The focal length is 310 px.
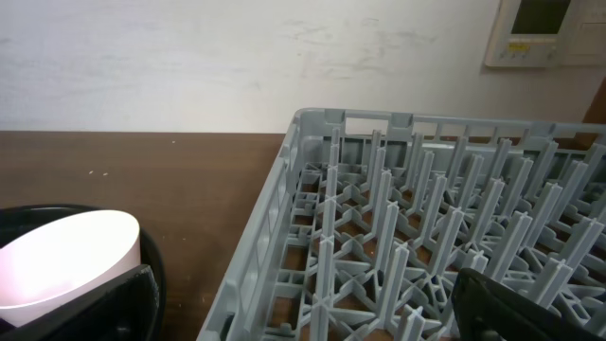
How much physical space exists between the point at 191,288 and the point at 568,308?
340 mm

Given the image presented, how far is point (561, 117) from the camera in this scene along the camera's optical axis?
0.613 metres

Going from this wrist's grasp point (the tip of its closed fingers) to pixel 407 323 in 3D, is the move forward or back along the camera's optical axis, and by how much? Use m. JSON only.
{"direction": "forward", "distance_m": 0.076}

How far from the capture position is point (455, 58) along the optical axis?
0.558 meters

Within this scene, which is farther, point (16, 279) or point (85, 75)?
point (85, 75)

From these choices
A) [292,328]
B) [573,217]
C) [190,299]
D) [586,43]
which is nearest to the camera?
[292,328]

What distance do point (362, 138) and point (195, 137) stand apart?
0.339 m

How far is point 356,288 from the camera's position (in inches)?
10.89

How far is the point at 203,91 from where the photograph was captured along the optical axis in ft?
1.930

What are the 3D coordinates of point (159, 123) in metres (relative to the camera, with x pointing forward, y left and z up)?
(0.619, 0.284, 0.093)

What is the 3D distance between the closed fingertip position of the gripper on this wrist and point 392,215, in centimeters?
19.0

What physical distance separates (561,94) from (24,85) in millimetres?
1032

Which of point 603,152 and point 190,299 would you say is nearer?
point 190,299

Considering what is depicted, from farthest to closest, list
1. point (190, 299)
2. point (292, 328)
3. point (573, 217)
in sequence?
1. point (573, 217)
2. point (190, 299)
3. point (292, 328)

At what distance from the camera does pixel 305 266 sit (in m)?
0.318

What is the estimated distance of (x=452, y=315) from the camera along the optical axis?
24.3 cm

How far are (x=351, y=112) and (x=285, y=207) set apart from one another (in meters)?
0.201

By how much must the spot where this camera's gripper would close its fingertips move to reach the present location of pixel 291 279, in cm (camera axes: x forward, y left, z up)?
(19.3, 0.8, -6.9)

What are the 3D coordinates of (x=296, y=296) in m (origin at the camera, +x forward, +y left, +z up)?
(0.285, 0.003, -0.118)

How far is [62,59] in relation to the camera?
0.559 m

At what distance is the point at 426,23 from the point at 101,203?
0.588 m

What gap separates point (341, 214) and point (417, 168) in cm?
13.2

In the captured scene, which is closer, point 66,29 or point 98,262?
point 98,262

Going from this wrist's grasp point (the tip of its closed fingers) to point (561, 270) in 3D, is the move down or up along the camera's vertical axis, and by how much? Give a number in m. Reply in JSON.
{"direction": "down", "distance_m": 0.033}

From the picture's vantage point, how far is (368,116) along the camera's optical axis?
1.470 feet

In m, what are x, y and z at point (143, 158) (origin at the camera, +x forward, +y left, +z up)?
(0.535, 0.274, 0.019)

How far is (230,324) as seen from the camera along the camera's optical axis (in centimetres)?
18.2
